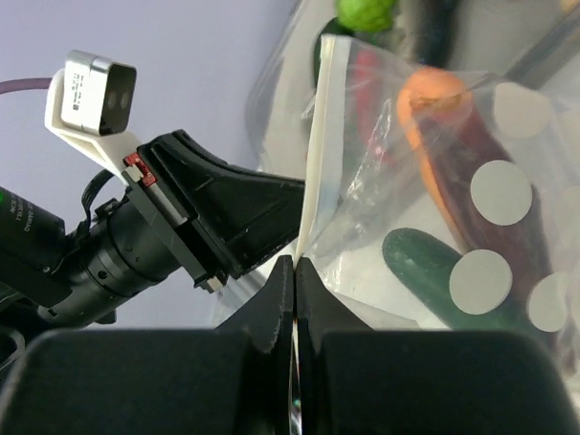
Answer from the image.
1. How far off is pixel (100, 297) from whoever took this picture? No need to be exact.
about 24 centimeters
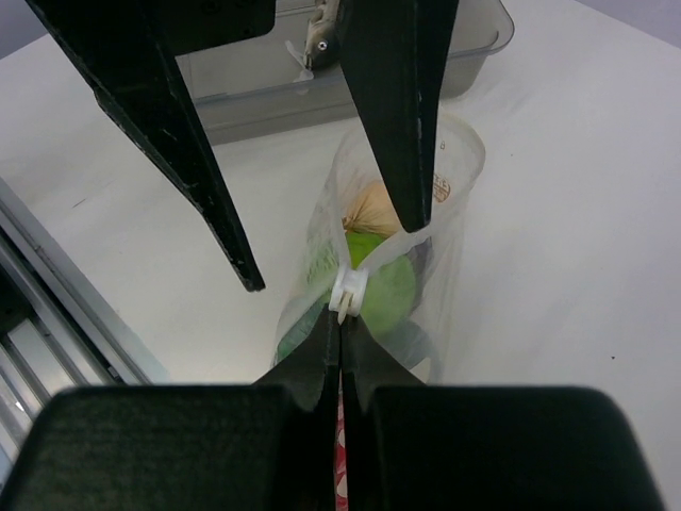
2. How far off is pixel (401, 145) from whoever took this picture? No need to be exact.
about 12 centimeters
